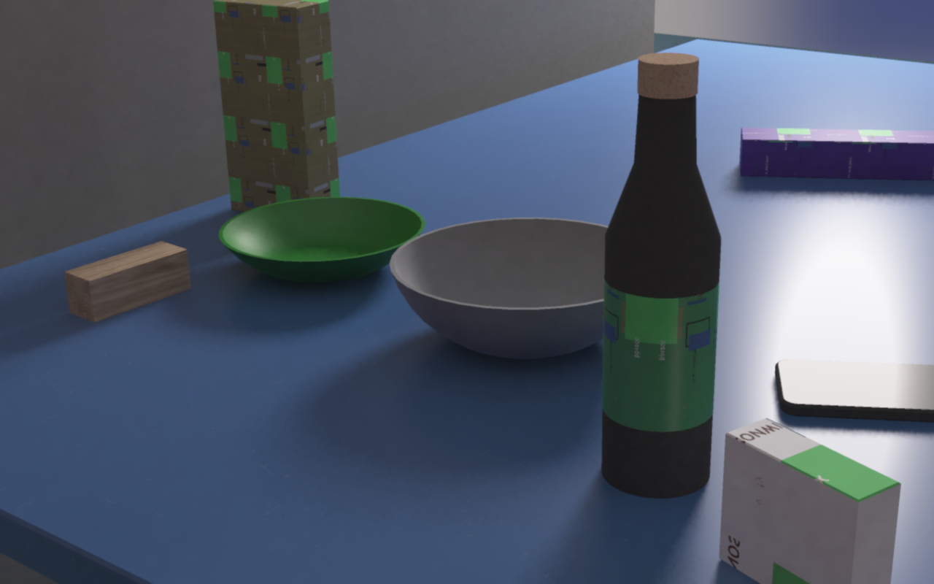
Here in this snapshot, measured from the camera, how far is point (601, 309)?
2.779 feet

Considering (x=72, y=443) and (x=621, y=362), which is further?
(x=72, y=443)

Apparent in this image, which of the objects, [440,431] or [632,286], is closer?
[632,286]

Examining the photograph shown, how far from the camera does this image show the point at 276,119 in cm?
116.2

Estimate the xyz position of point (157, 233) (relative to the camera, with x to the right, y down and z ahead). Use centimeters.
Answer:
(-26.7, -5.1, 116.8)

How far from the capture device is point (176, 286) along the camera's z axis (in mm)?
1026

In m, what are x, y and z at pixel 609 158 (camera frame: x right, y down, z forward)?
(0.144, -0.135, 1.363)

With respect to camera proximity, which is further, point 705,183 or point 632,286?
point 705,183

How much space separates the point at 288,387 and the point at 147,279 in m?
0.20

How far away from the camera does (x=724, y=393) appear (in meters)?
0.84

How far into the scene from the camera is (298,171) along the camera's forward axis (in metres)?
1.17

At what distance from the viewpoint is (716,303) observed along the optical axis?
0.70 meters

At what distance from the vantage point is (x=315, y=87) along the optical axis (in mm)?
1152

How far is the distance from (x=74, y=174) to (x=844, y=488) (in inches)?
33.18

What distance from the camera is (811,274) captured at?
1039 millimetres

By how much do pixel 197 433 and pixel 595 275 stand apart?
12.58 inches

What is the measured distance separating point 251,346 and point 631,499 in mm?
323
